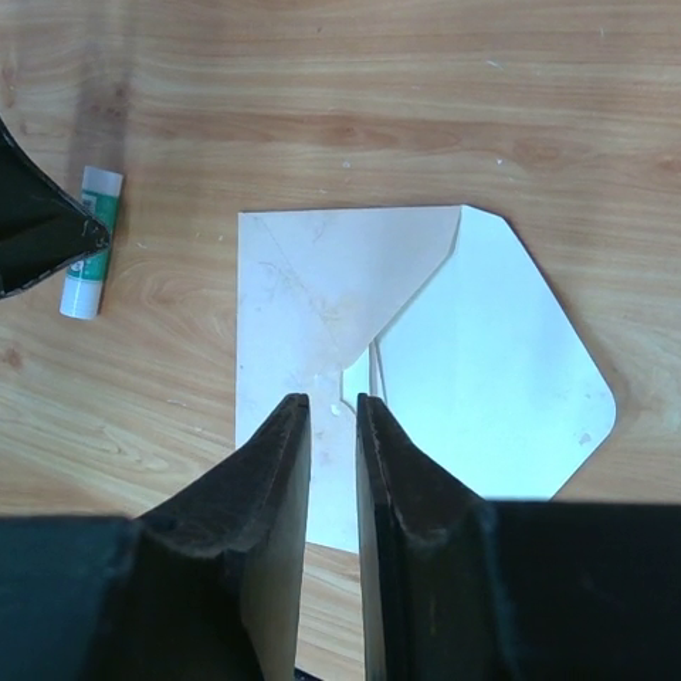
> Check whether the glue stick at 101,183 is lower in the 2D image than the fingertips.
no
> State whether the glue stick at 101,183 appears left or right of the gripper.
left
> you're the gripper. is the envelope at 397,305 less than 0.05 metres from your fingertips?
no
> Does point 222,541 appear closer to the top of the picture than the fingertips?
no
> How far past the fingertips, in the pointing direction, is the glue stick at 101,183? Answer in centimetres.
~18.7 centimetres
